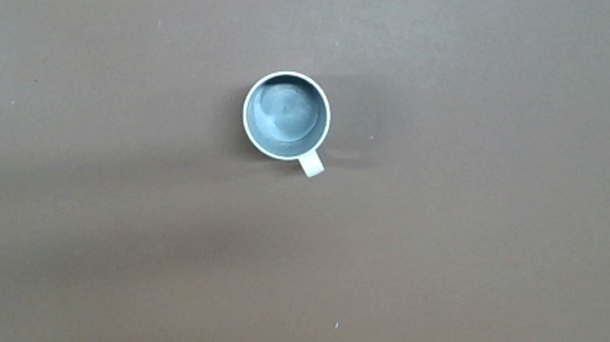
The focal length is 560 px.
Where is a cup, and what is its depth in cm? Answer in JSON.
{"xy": [285, 110], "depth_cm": 60.7}
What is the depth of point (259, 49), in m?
0.607
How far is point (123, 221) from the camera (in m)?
0.635
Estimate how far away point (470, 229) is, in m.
0.634
